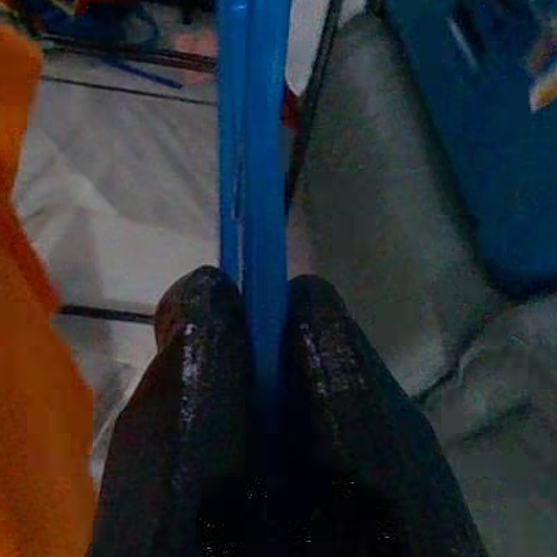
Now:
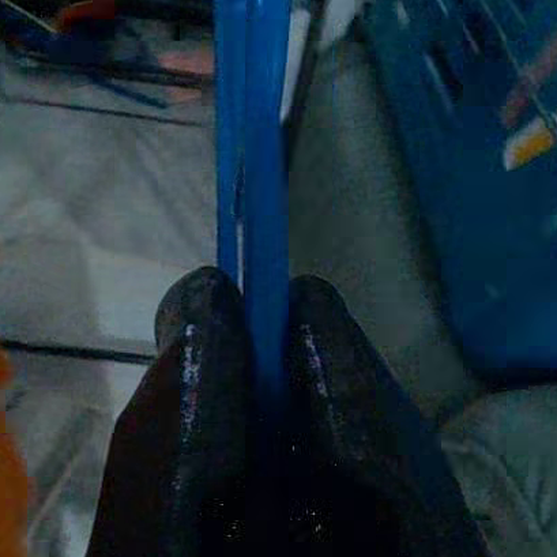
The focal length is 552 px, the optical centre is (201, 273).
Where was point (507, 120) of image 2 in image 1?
[531, 68]
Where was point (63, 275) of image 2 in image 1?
[90, 243]
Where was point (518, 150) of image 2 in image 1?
[542, 92]
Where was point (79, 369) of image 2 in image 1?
[109, 330]
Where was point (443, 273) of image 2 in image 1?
[471, 207]
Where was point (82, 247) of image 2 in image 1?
[107, 217]
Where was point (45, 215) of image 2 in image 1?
[70, 187]
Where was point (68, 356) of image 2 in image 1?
[98, 317]
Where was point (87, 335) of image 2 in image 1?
[115, 298]
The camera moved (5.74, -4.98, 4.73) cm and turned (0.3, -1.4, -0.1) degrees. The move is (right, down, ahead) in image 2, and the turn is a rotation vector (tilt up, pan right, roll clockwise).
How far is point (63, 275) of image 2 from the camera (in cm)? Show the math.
Match in image 1: (90, 243)
Lens distortion: small
Corrected for the turn = (90, 243) rotated by (-0.3, 1.4, 0.1) degrees = (104, 246)
Parallax in x = 104 − 63 = 41 px
Pixels from centre = 104 − 201 = -97 px
Depth = (focal length × move right − pixels from centre × move ahead) / parallax = (552 × 5.74 − (-97) × 4.73) / 41 = (3168.48 − (-458.81)) / 41 = 3627.29 / 41 = 88.5 cm
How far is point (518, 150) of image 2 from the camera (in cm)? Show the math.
Match in image 1: (542, 92)
Lens distortion: small
Corrected for the turn = (542, 92) rotated by (-0.3, 1.4, 0.1) degrees = (561, 93)
Parallax in y = 93 − 150 = -57 px
Pixels from centre = 93 − 273 = -180 px
Depth = (focal length × move down − pixels from centre × move ahead) / parallax = (552 × (-4.98) − (-180) × 4.73) / (-57) = (-2748.96 − (-851.4)) / (-57) = -1897.56 / (-57) = 33.3 cm
